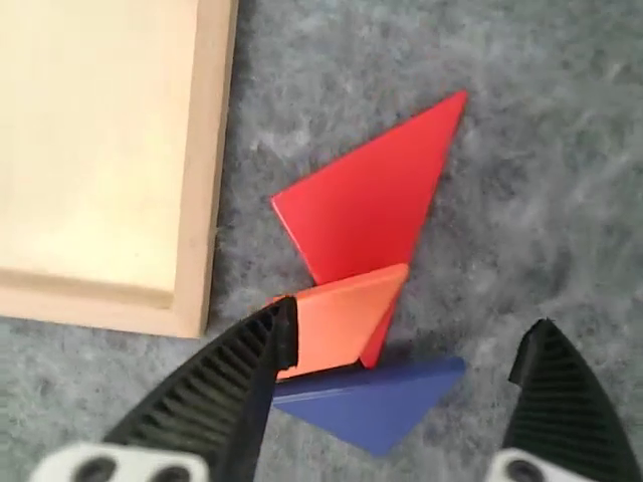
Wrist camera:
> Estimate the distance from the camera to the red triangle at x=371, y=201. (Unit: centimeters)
The red triangle at x=371, y=201 sits about 14.6 centimeters away.
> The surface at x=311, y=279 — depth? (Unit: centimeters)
Roughly 15.5 centimeters from the viewpoint.
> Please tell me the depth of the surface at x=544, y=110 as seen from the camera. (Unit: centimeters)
The surface at x=544, y=110 sits about 14.5 centimeters away.
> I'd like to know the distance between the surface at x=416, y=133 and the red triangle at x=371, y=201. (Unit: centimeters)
About 2.6 centimeters, straight-line.
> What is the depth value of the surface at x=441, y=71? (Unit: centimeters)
The surface at x=441, y=71 sits about 14.4 centimeters away.
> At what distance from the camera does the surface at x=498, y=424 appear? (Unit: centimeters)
16.3 centimeters or so.
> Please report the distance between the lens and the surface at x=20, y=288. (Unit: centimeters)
Depth: 14.9 centimeters.
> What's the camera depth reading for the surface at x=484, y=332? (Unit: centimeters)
Somewhere near 15.8 centimeters.
